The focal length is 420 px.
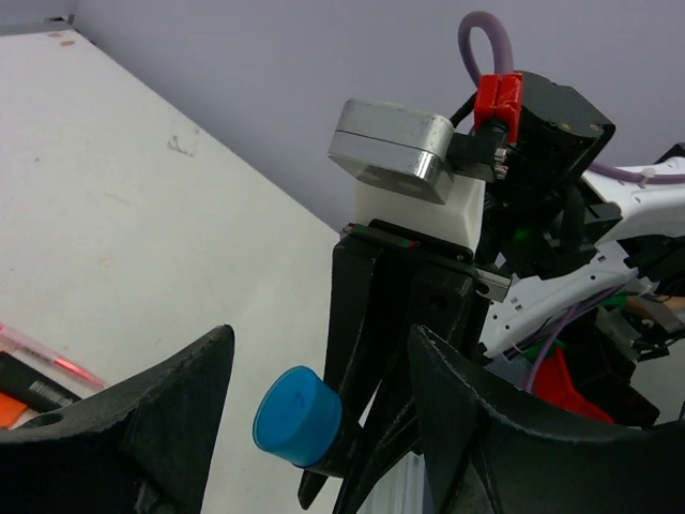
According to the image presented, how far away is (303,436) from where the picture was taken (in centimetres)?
12.3

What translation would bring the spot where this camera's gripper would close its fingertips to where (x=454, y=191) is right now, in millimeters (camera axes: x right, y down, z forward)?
(51, -52, 20)

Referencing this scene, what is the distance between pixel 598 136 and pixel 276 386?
0.19m

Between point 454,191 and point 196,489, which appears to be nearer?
point 196,489

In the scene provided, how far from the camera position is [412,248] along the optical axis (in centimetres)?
18.0

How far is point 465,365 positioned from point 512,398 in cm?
2.1

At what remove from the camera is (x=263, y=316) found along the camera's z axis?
1.785 ft

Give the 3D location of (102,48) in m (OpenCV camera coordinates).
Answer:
(-0.446, -0.381, 0.744)

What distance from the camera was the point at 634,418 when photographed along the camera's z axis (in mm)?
767

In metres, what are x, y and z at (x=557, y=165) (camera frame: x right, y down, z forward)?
(0.104, -0.047, 0.206)

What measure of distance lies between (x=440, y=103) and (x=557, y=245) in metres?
0.49

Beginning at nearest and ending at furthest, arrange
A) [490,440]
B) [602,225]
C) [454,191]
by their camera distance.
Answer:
[490,440], [454,191], [602,225]

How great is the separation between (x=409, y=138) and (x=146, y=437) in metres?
0.11

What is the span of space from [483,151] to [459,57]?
23.01 inches

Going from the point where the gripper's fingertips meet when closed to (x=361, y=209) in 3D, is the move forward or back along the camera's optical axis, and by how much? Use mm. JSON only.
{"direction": "forward", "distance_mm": 50}

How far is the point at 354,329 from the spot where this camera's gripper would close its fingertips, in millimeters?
43

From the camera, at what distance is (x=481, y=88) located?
15.0cm

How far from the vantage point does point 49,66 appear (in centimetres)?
58.8

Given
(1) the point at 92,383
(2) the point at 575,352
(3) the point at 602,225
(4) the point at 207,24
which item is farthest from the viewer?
(2) the point at 575,352

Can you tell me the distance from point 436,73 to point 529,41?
0.458ft

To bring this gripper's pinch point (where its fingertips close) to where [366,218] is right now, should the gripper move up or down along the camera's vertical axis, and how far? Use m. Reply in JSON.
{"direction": "up", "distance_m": 0.044}

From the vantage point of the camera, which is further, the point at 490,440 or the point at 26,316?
the point at 26,316

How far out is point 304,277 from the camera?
2.119 feet

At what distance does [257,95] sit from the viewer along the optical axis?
2.412 feet

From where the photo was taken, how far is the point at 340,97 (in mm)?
710

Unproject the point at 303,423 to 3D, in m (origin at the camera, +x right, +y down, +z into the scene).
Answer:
(-0.013, 0.047, 0.120)

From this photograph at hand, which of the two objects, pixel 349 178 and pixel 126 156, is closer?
pixel 126 156
